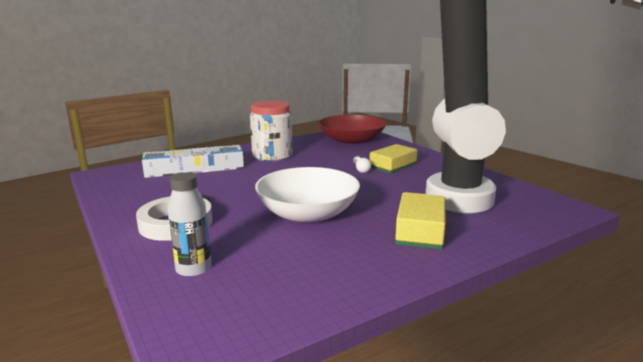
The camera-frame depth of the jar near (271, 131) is 96.6 centimetres.
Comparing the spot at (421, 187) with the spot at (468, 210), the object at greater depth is the spot at (421, 187).
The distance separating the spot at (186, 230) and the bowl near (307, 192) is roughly 28.0 centimetres.
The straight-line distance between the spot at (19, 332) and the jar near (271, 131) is 157.4 centimetres.
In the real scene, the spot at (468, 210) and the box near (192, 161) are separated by 52.1 centimetres, point to point.
